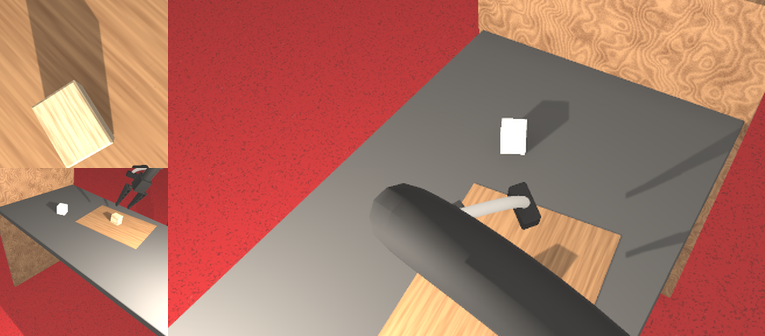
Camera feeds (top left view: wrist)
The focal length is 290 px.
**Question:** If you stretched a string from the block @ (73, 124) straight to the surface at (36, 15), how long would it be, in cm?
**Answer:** About 11.3 centimetres apart.

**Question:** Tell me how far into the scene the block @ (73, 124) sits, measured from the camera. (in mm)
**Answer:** The camera is 197 millimetres from the block @ (73, 124).

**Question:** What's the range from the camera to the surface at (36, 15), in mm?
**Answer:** Maybe 258 millimetres.

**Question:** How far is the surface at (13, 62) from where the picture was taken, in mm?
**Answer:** It's 256 millimetres away.

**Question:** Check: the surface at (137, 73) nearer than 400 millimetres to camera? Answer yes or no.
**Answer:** Yes.

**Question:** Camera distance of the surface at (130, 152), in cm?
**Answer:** 23.8 centimetres from the camera.

